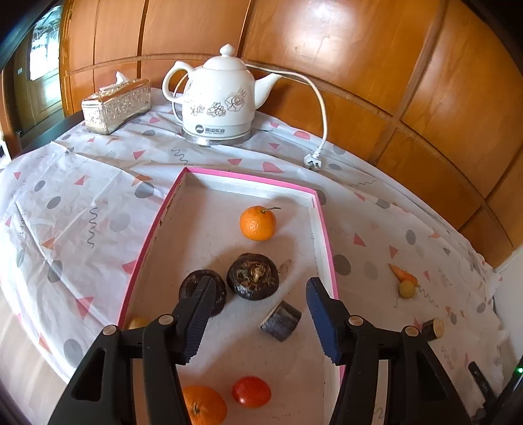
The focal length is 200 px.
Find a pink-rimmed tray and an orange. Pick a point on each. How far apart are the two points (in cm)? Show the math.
Pink-rimmed tray: at (322, 222), depth ≈ 23.5 cm
Orange: at (258, 223), depth ≈ 21.1 cm
Gap in the image plane ≈ 7.7 cm
Depth gap = 23.5 - 21.1 = 2.4 cm
Straight-line distance = √(gap in the image plane² + depth gap²) = √(7.7² + 2.4²) = 8.1 cm
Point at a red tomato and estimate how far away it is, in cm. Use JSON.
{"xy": [252, 391], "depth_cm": 11.3}
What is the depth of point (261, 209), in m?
0.216
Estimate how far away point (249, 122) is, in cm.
35.9
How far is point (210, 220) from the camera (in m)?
0.235
